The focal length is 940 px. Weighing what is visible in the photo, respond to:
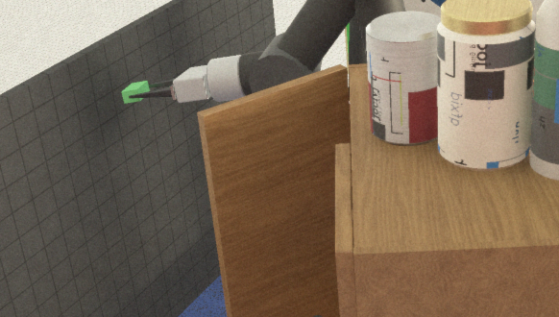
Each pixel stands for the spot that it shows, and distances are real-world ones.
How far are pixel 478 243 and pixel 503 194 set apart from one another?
0.262 ft

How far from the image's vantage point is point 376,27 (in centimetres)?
86.1

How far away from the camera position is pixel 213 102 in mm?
1981

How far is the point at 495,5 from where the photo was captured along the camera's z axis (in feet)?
2.593

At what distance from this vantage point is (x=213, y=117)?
0.995m

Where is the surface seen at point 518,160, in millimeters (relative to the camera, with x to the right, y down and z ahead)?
(211, 2, 826)

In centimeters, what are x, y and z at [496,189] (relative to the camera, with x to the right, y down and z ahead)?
(18.5, 2.7, 80.0)

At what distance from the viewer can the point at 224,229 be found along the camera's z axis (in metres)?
1.056

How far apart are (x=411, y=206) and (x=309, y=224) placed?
1.138 ft

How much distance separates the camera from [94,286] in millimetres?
1733

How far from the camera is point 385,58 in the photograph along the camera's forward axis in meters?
0.847

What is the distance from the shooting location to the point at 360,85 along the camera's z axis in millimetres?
1022
